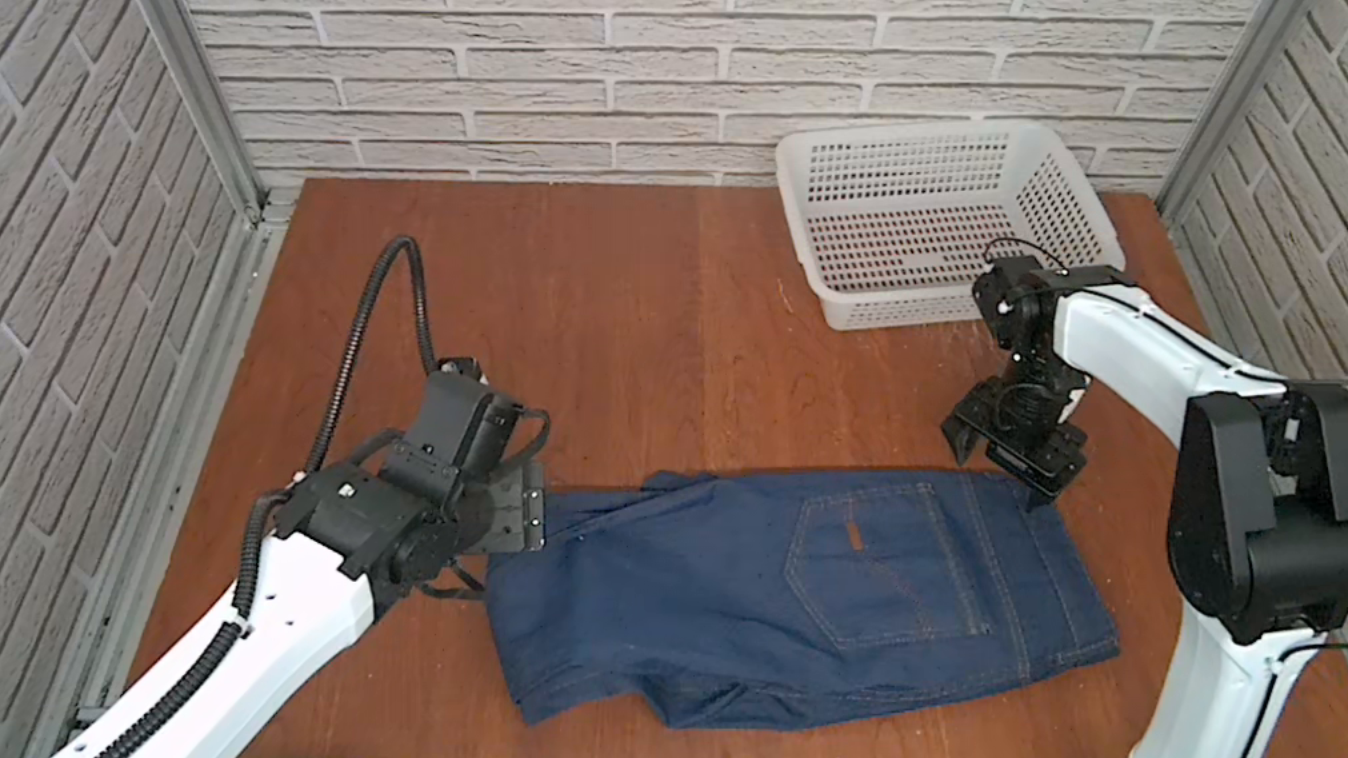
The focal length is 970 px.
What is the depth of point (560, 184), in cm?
126.1
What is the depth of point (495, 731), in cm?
83.1
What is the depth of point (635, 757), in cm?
81.9
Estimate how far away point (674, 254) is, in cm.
118.2
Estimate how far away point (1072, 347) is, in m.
0.72
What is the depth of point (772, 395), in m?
1.07
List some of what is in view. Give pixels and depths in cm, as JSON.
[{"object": "dark blue denim trousers", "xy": [687, 602], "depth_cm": 87.9}]
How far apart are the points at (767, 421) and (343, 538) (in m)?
0.58
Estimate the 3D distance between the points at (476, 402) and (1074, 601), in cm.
59.9
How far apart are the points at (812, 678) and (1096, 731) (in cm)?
25.4
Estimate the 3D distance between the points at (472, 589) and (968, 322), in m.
0.68
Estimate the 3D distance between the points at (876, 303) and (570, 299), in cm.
35.8
